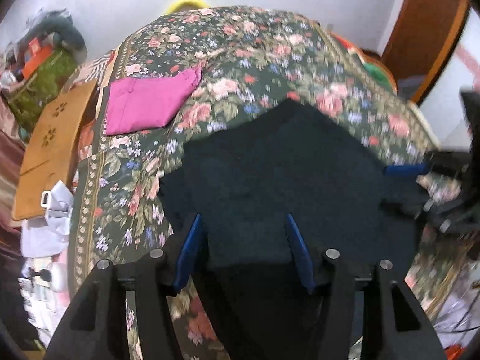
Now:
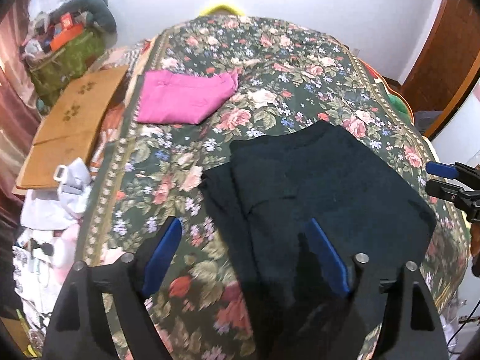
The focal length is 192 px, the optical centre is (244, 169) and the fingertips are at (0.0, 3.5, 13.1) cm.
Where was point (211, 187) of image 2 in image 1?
[166, 193]
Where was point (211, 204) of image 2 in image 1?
[169, 211]
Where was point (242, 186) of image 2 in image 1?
[191, 190]
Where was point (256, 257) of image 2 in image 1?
[217, 261]
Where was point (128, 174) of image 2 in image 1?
[103, 189]
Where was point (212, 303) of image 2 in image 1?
[183, 314]
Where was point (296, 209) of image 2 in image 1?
[258, 204]
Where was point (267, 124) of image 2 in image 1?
[228, 116]
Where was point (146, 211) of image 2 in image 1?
[122, 224]
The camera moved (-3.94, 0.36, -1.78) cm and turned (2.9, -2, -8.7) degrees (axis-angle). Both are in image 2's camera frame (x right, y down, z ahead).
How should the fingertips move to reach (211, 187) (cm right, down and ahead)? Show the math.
Same point in image 1: (166, 193)
Lens distortion: too large to triangulate
Depth by eye ≈ 20.4 cm
Right of the camera = (x − centre x) × depth / focal length = (211 − 244) × 20.4 / 192 = -3.5 cm
Down from the camera = (y − centre y) × depth / focal length = (187 − 169) × 20.4 / 192 = 1.9 cm
From the fingertips = (right, down, depth) − fingertips = (-3.5, 1.9, 20.4) − (0.0, 3.5, 13.1) = (-3.5, -1.6, 7.3) cm
Between the fingers? no
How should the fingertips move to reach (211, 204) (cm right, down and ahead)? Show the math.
Same point in image 1: (169, 211)
Lens distortion: too large to triangulate
Depth by eye ≈ 19.7 cm
Right of the camera ≈ -3.5 cm
Down from the camera ≈ 3.7 cm
From the fingertips = (right, down, depth) − fingertips = (-3.5, 3.7, 19.7) − (0.0, 3.5, 13.1) = (-3.5, 0.2, 6.6) cm
Between the fingers? no
